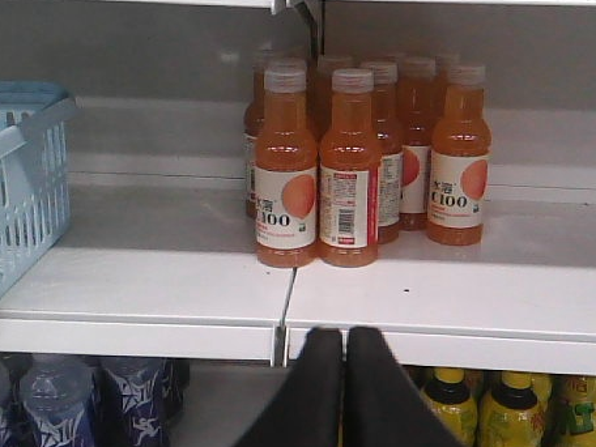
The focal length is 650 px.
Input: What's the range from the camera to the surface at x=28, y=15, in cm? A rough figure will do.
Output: 83 centimeters.
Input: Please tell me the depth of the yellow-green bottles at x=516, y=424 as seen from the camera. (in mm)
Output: 650 millimeters.
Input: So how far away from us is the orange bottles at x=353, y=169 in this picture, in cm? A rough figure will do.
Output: 62 centimeters.
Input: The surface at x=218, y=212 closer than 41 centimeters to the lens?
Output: No.
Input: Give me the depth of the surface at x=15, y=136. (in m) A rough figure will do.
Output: 0.56 meters.
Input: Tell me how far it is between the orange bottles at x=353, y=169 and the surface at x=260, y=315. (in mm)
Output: 166 millimeters.
